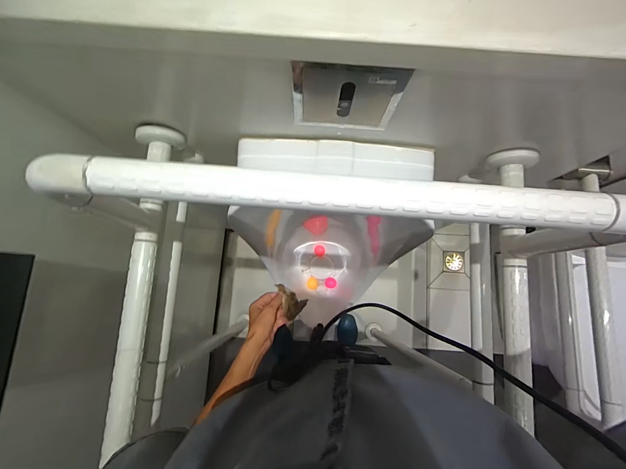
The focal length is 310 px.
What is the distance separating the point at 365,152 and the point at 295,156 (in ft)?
0.36

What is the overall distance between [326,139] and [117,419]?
51.3cm

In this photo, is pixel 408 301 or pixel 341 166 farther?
pixel 408 301

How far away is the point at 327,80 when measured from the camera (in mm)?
455

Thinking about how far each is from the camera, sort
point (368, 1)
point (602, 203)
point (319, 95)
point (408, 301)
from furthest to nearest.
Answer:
point (408, 301)
point (319, 95)
point (368, 1)
point (602, 203)

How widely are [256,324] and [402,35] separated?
0.47m

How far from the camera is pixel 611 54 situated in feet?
0.89

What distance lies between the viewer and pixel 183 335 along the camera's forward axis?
1.26 meters

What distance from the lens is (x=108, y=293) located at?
538 mm

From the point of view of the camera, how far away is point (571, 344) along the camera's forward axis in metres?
0.74

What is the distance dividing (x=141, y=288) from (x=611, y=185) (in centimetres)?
120.0

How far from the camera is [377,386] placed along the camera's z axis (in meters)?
0.33

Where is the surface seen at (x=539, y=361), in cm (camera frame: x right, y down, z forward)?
(84.1, 47.2, 115.1)

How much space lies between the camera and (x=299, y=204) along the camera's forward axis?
26.5cm

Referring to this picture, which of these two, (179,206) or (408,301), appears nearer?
(179,206)

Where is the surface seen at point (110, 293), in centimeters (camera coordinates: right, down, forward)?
(-35.5, 10.3, 54.2)

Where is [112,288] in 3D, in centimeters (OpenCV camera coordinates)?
(-35.2, 9.4, 54.4)

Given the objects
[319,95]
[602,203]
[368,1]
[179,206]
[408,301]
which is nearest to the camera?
[602,203]

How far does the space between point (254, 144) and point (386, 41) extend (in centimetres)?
26.3

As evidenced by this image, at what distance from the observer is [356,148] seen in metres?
0.49

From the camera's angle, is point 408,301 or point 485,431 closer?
point 485,431

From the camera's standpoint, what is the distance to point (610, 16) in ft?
0.91

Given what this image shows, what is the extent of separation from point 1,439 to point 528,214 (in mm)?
670
